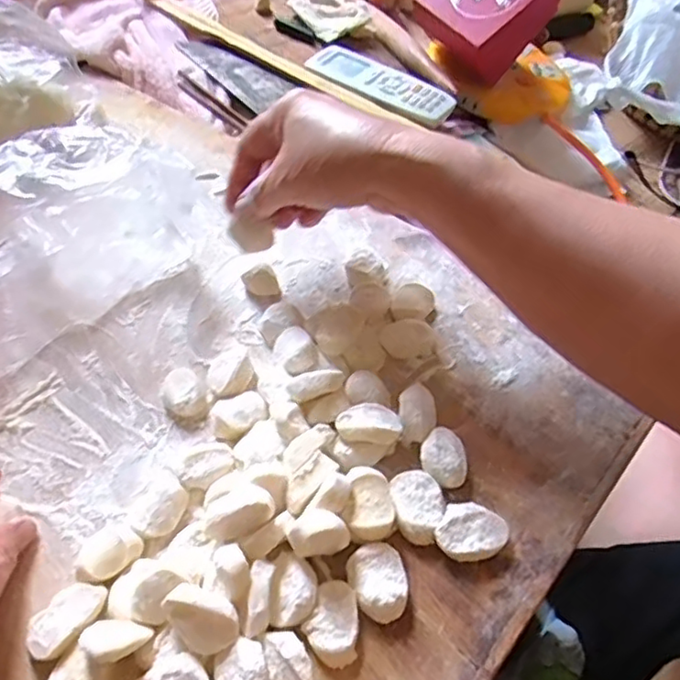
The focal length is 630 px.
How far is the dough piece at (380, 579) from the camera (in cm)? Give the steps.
Edges: (378, 542), (378, 624)
True size ≈ 3.8 cm
Apparent size = 624 - 542 = 82 px
Depth = focal length · true size / apparent size = 630 · 3.8 / 82 = 29.2 cm
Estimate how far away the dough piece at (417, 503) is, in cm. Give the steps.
Edges: (417, 470), (417, 545)
True size ≈ 3.8 cm
Apparent size = 545 - 470 = 75 px
Depth = focal length · true size / apparent size = 630 · 3.8 / 75 = 31.9 cm
